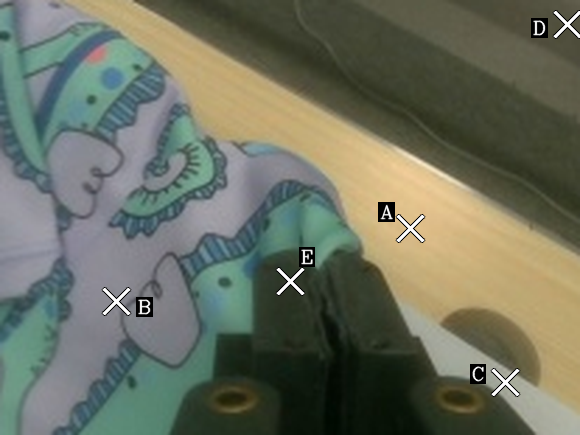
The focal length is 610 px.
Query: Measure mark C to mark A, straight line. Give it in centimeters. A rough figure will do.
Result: The distance of mark C from mark A is about 10 cm.
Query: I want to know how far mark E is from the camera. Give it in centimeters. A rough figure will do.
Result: Judging by eye, mark E is 9 cm from the camera.
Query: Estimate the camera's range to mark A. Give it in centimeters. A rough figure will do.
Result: The distance from the camera to mark A comes out to 32 cm.
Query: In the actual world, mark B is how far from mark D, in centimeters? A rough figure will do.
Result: The vector from mark B to mark D has a length of 185 cm.
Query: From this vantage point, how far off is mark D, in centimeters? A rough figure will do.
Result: Mark D has a depth from the camera of 173 cm.
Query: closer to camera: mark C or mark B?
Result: Of mark C and mark B, the camera is closer to mark B.
